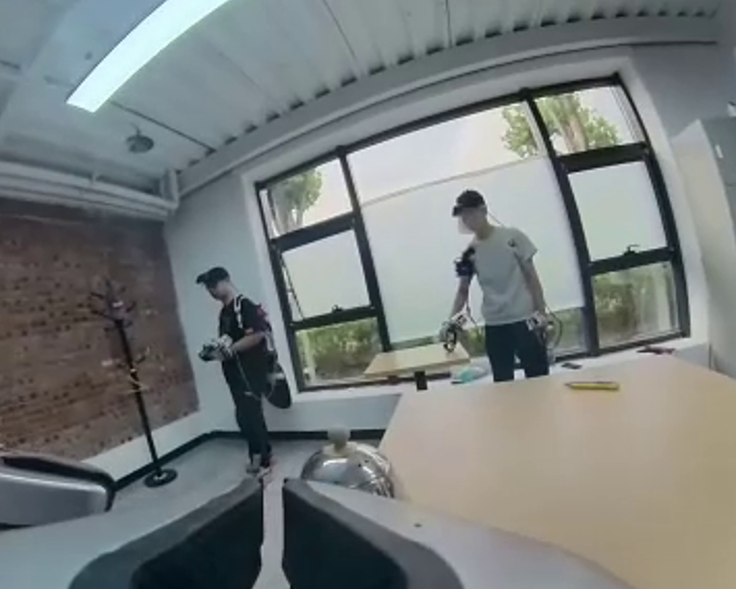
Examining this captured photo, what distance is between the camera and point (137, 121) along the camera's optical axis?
179.4cm

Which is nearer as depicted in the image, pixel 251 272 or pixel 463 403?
pixel 463 403

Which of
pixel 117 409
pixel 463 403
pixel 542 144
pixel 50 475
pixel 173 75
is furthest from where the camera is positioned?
pixel 542 144

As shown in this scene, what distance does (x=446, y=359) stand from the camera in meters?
1.850

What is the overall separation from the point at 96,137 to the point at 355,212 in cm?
223.6

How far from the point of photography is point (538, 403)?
0.862 metres

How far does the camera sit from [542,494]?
0.472 metres

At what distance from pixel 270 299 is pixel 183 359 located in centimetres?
116.2

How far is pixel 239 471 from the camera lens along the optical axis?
209.1cm

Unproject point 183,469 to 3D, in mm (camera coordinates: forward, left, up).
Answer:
(2117, 1516, -1529)

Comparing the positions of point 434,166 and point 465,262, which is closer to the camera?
point 465,262

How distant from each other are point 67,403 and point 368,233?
282.7 cm

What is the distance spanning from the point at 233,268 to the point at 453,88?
2395 millimetres

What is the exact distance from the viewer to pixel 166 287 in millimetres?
2749

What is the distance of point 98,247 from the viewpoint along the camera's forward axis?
6.720 ft

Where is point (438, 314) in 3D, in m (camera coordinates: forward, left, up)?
(2.684, -0.587, -0.158)

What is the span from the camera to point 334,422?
2.646 metres
